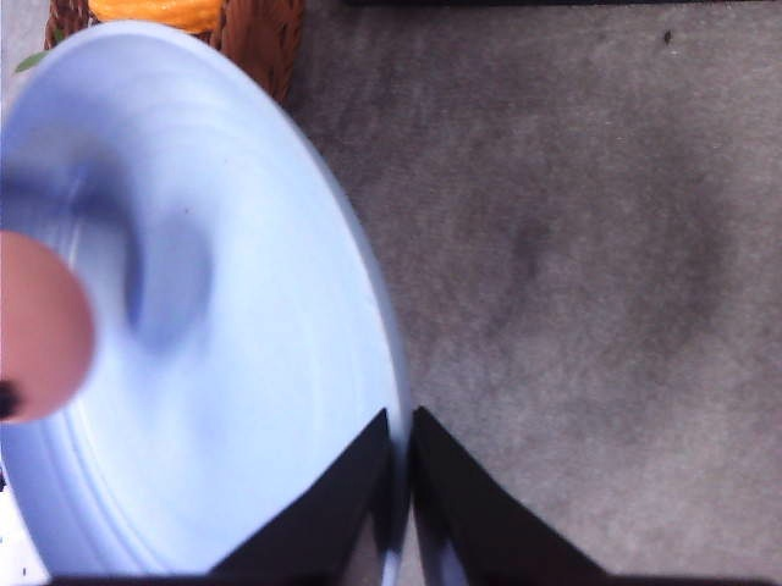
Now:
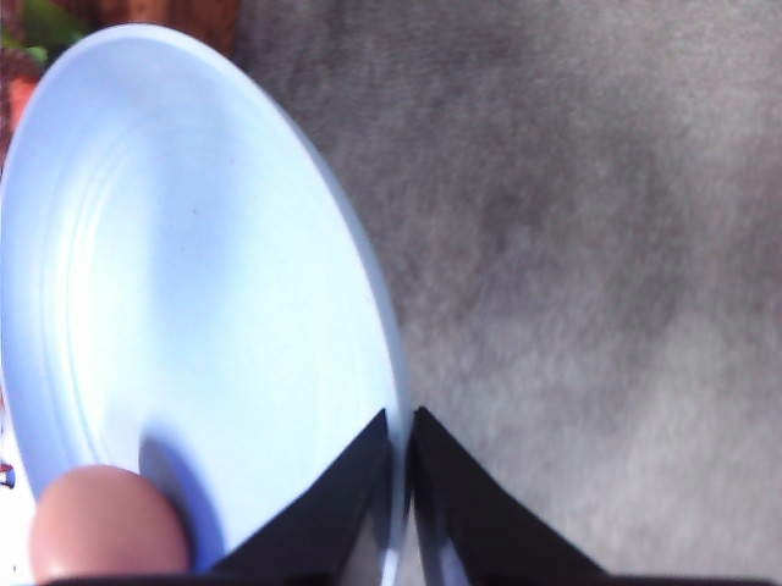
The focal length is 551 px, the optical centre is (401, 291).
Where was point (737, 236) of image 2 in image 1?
[746, 268]
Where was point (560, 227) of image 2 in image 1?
[587, 256]
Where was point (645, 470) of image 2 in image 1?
[661, 478]
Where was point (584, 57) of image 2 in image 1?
[613, 110]
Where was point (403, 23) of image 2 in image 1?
[450, 73]
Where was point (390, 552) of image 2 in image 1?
moved
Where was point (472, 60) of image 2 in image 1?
[511, 108]
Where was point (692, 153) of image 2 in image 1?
[707, 195]
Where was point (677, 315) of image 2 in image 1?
[692, 337]
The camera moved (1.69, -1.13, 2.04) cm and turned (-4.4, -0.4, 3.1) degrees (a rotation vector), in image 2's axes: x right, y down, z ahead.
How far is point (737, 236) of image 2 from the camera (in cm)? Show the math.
In image 1: (746, 268)
Lens distortion: small
With the camera's turn undone = (746, 268) rotated by (4.4, 0.4, -3.1) degrees = (751, 206)
Parallax in y = 206 − 236 = -30 px
Pixels from centre = 206 − 291 = -85 px
Depth = (focal length × move down − pixels from centre × move ahead) ÷ parallax = (551 × (-1.13) − (-85) × 2.04) ÷ (-30) = (-622.63 − (-173.4)) ÷ (-30) = -449.23 ÷ (-30) = 15.0 cm
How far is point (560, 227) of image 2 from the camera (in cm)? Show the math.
In image 1: (587, 256)
Lens distortion: small
With the camera's turn undone = (587, 256) rotated by (4.4, 0.4, -3.1) degrees = (590, 203)
Parallax in x = 590 − 560 = 30 px
Pixels from centre = 590 − 401 = 189 px
Depth = (focal length × move right − pixels from centre × move ahead) ÷ parallax = (551 × 1.69 − 189 × 2.04) ÷ 30 = (931.19 − 385.56) ÷ 30 = 545.63 ÷ 30 = 18.2 cm
